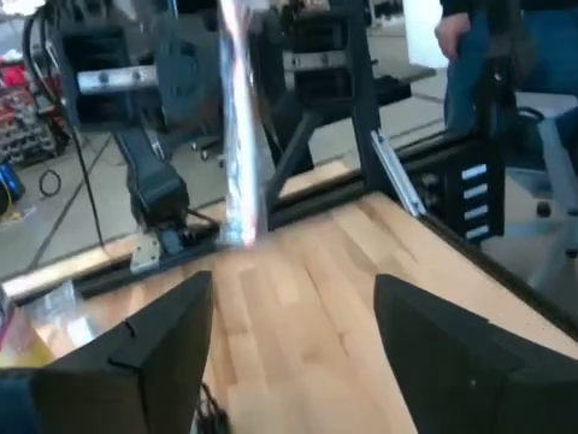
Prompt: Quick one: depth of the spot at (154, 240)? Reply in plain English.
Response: I'd say 25.3 inches.

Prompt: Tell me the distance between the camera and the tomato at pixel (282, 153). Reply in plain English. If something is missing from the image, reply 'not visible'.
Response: not visible

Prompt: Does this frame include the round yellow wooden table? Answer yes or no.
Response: No.

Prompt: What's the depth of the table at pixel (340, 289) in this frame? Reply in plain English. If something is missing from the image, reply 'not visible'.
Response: The camera is 20.1 inches from the table at pixel (340, 289).

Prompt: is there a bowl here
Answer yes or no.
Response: No.

